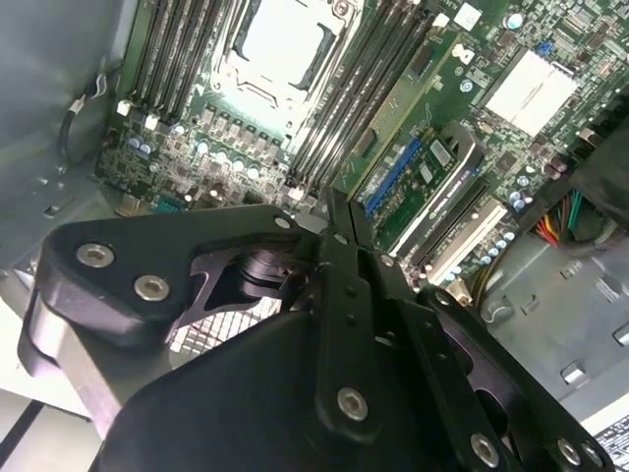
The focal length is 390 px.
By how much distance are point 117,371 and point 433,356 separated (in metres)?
0.064

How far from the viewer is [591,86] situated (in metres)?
0.258

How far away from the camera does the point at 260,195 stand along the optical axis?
0.313 metres

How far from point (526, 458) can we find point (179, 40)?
0.914 ft

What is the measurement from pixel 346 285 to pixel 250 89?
8.24 inches

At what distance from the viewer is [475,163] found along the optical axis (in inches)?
8.69

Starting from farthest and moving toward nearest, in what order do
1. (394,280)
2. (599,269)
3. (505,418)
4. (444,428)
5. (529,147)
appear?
(529,147)
(599,269)
(394,280)
(505,418)
(444,428)

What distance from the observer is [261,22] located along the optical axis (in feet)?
0.791

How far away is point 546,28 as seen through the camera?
0.242 m

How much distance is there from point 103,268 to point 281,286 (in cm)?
5.5

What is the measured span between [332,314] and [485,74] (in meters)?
0.240

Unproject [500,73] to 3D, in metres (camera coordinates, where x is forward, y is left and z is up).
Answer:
(0.256, -0.125, 0.106)

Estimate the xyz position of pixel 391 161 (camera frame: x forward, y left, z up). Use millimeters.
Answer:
(293, -59, 54)

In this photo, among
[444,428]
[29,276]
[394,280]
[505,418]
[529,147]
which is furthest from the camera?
[529,147]

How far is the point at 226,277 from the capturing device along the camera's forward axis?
0.361 ft

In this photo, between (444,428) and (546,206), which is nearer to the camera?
(444,428)

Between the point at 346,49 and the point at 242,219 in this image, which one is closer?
the point at 242,219

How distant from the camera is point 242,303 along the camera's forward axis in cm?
10.9

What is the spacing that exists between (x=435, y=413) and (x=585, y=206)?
0.261m

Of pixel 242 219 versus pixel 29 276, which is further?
pixel 29 276

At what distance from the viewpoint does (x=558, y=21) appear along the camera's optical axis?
23.9cm

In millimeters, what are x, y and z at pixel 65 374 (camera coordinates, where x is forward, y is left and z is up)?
(74, 48, -27)

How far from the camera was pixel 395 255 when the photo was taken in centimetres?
25.2
